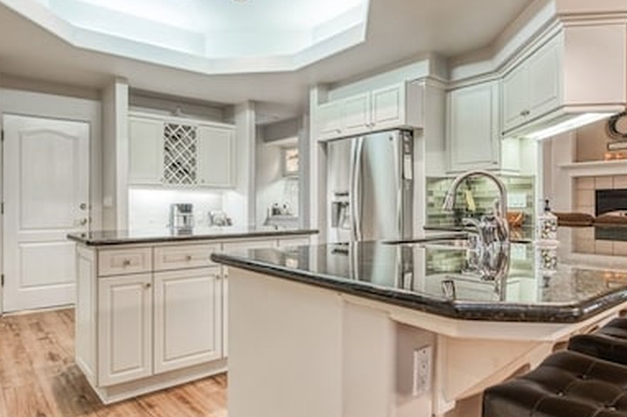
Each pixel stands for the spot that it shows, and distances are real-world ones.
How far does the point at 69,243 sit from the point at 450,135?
409 cm

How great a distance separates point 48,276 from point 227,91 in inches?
111

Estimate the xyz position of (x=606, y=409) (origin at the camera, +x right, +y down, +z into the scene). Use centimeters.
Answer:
(68, 47, 105)

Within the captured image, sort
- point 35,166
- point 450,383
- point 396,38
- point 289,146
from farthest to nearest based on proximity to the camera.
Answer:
point 289,146 → point 35,166 → point 396,38 → point 450,383

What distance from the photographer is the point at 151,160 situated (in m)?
4.98

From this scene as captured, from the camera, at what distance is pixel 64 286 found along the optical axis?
4626 mm

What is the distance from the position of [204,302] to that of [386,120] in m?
2.36

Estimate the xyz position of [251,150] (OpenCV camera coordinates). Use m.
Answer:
(-0.81, -0.75, 5.65)

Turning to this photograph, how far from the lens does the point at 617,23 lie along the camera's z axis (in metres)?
2.70

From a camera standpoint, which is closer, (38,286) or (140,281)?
(140,281)

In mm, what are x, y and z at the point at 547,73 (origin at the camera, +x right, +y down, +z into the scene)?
(1505, -876, 2936)

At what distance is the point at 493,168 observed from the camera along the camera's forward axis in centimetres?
386

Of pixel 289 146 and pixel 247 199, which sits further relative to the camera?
pixel 289 146

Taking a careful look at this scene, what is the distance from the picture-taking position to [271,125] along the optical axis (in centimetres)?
685

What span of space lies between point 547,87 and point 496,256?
1926 mm

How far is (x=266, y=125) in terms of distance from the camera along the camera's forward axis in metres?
6.94

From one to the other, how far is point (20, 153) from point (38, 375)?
2595 millimetres

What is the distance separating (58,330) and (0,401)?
1416 millimetres

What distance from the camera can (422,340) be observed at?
1.12 m

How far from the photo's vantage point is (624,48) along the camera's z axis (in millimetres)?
2716

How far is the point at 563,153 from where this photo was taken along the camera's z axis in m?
7.14

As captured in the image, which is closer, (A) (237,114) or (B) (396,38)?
(B) (396,38)

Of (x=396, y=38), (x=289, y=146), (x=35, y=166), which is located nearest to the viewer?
(x=396, y=38)
